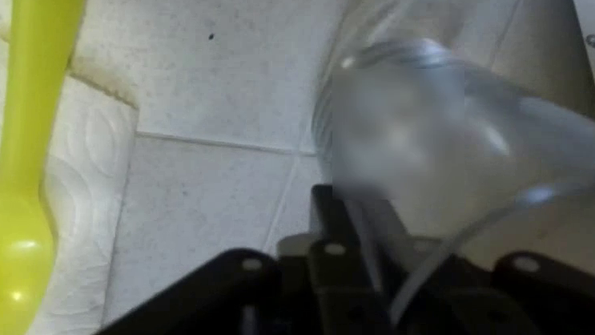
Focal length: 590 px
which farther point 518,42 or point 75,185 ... point 518,42
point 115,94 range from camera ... 18.3 centimeters
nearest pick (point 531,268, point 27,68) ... point 531,268
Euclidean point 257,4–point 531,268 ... 12.6 centimeters
